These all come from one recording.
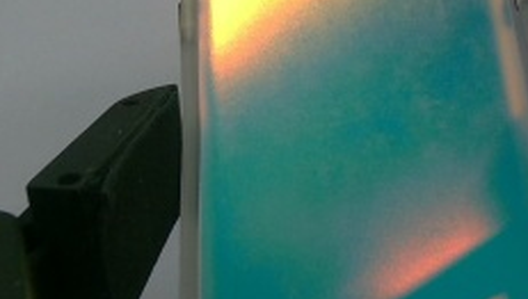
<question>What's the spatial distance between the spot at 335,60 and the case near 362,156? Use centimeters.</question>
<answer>1.8 centimeters</answer>
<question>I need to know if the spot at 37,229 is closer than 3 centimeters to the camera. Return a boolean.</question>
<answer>false</answer>
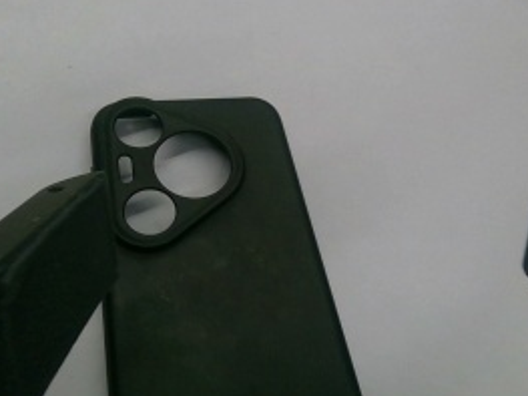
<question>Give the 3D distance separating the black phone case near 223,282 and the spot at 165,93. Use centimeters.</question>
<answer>9.1 centimeters</answer>
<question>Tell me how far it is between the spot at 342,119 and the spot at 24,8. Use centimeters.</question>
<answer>15.6 centimeters</answer>
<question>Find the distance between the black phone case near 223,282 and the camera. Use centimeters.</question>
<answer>15.0 centimeters</answer>
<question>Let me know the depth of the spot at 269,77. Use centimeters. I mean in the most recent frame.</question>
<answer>21.0 centimeters</answer>
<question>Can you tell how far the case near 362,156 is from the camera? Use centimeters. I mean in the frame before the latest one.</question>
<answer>8.2 centimeters</answer>
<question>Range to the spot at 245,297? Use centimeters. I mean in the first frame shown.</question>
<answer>8.1 centimeters</answer>
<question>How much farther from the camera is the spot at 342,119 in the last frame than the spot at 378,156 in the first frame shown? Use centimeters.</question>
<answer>12.6 centimeters</answer>
